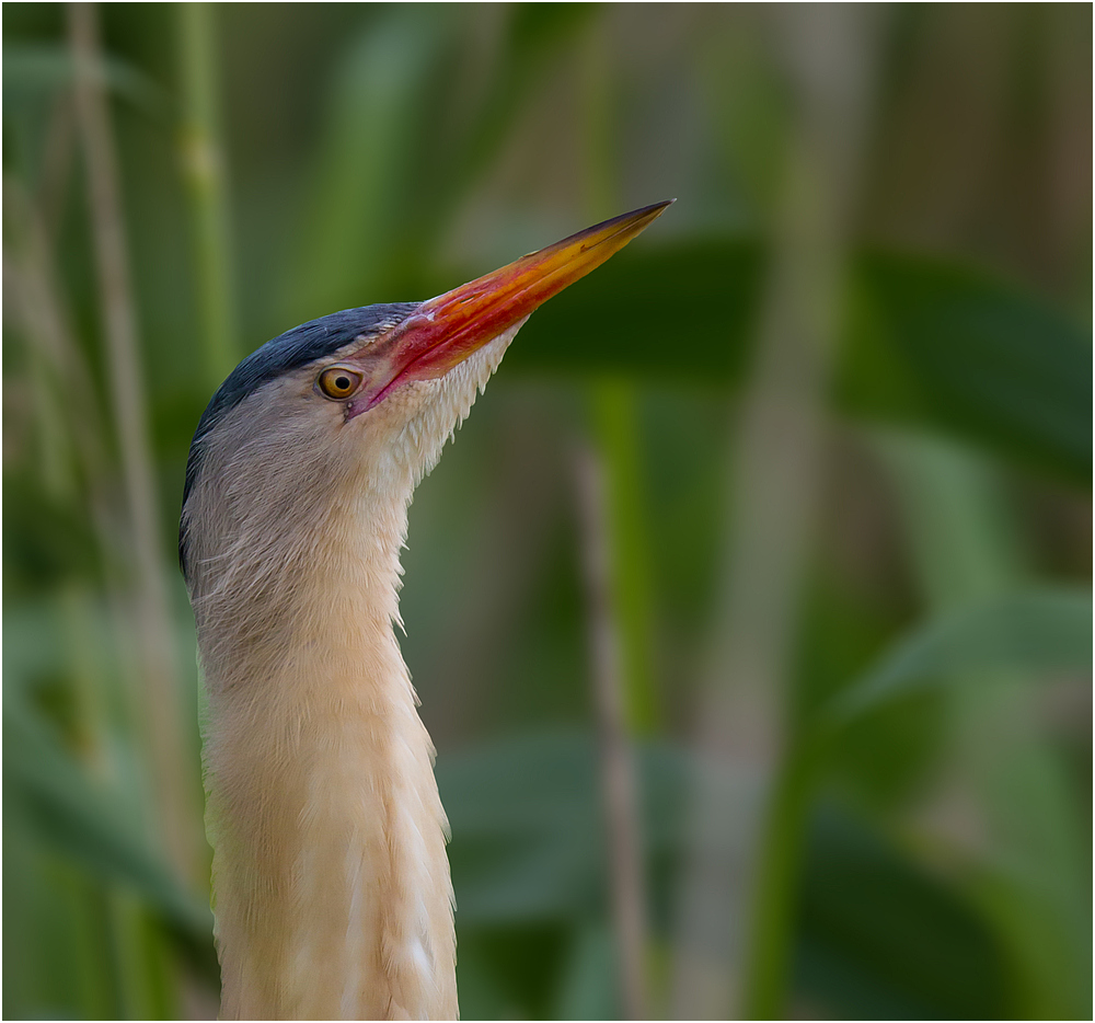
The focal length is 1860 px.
[request] i need the depth for the bird seen at 337,644
[reply] 320 millimeters.
